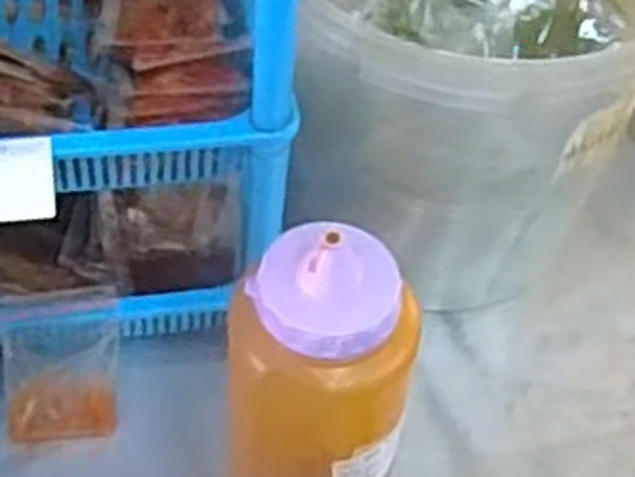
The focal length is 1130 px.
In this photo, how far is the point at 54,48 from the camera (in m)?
0.680

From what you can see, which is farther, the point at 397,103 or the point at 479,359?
the point at 479,359

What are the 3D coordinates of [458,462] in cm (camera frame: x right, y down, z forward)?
(8.2, 13.0, 67.7)

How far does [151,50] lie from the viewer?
0.600 m

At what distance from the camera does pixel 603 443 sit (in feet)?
2.247

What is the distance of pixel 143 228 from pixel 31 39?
0.134m

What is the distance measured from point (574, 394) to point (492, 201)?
14.0 centimetres

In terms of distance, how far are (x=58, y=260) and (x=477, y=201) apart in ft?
0.846

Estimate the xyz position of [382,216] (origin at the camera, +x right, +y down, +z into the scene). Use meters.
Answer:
(0.037, -0.013, 0.656)

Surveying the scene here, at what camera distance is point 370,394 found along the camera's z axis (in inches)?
19.34

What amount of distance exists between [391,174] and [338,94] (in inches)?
2.26

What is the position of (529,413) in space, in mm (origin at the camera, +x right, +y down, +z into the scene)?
(127, 104, 696)

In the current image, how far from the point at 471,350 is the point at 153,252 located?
208 millimetres

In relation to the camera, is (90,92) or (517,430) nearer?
(90,92)

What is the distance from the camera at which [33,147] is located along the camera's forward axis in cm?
53.3

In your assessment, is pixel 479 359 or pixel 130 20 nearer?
pixel 130 20

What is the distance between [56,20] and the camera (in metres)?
0.680

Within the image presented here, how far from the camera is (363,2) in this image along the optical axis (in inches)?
26.55

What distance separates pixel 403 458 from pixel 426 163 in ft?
0.571

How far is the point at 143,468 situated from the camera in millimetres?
660

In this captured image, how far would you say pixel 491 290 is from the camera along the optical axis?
0.734 m
